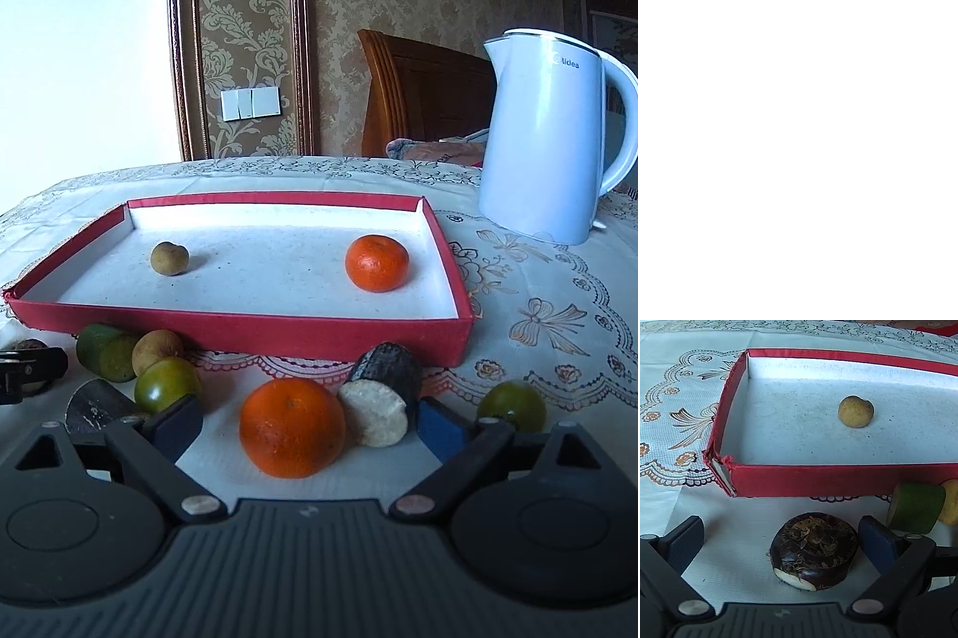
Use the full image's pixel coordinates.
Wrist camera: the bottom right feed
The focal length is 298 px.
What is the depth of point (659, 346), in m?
0.432
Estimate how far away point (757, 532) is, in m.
0.164
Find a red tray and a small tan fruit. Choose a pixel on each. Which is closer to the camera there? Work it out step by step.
Red tray: at (863, 481), depth: about 17.3 cm
Small tan fruit: at (856, 411), depth: about 23.9 cm
Compare the depths: 17.3 < 23.9
Answer: red tray
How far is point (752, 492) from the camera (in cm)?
17.7
